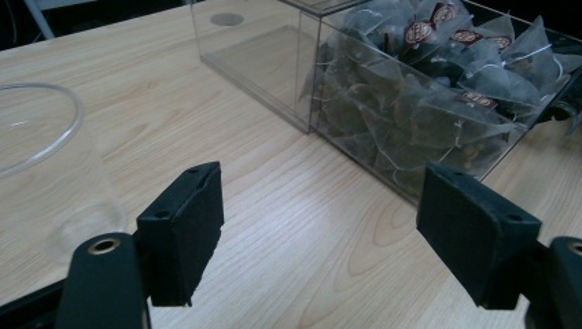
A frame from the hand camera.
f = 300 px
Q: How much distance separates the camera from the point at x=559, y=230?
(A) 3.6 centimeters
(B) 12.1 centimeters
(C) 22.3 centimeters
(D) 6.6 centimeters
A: C
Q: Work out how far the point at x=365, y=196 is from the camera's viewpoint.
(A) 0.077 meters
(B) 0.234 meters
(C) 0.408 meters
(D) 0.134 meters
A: B
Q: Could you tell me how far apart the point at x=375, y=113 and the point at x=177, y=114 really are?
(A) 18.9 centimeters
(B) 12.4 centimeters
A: A
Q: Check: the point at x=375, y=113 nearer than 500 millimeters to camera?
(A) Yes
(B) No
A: A
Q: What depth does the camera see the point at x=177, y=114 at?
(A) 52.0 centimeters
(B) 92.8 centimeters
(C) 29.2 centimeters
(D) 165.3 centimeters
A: C
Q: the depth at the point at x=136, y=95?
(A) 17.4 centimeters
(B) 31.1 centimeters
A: B
